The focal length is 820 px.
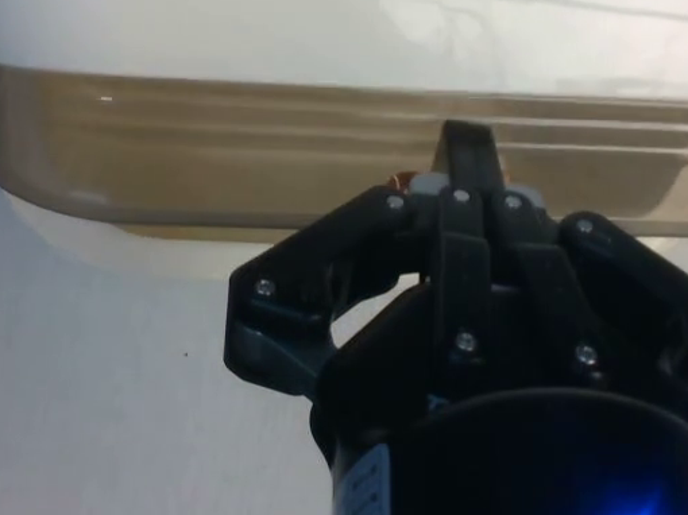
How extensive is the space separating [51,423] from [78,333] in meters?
0.08

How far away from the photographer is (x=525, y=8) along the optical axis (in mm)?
257

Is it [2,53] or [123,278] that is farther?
[123,278]

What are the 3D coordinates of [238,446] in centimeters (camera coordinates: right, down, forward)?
(-7.9, 14.2, 60.9)

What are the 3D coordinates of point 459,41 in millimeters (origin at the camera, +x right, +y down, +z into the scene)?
(36, -68, 262)

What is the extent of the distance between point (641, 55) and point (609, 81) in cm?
1.2

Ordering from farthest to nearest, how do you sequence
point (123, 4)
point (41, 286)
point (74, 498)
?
point (74, 498)
point (41, 286)
point (123, 4)

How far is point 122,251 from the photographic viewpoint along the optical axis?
1.284 ft

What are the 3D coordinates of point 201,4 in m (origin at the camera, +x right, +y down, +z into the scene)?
(-0.041, -0.072, 0.238)

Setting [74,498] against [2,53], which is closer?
[2,53]

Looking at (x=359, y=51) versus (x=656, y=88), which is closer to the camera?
(x=359, y=51)

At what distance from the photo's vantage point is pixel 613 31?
0.26 meters

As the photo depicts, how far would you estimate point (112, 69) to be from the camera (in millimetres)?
240

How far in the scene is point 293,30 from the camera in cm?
24.3

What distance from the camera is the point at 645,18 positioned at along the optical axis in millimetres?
262

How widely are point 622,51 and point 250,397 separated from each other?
40.1cm

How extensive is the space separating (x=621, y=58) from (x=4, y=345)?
44.8 cm

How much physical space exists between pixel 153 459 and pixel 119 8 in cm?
43.5

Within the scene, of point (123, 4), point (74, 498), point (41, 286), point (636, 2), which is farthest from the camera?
point (74, 498)

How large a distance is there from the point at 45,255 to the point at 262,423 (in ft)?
0.64

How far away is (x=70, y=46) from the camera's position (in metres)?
0.24

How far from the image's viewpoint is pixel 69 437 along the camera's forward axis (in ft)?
1.93

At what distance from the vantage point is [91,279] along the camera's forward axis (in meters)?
0.55
